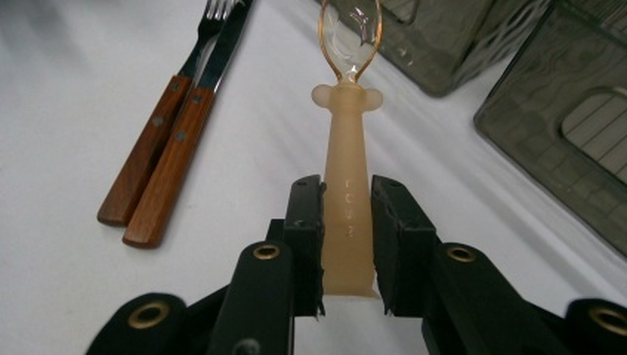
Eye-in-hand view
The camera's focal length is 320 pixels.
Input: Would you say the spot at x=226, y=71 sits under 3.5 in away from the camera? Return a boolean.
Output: false
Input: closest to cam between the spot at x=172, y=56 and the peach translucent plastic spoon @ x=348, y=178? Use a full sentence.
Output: In this photo, of the spot at x=172, y=56 and the peach translucent plastic spoon @ x=348, y=178, the one closer to the camera is the peach translucent plastic spoon @ x=348, y=178.
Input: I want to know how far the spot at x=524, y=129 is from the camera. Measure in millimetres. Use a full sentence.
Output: The distance between the lens and the spot at x=524, y=129 is 158 mm.
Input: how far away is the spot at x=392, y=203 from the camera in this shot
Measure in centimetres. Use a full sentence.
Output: The spot at x=392, y=203 lies at roughly 8.1 cm from the camera.
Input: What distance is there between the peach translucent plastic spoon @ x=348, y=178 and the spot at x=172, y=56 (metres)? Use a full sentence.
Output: A string stretched from the peach translucent plastic spoon @ x=348, y=178 to the spot at x=172, y=56 would measure 0.188 m.
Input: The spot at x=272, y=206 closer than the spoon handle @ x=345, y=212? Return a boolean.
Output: false
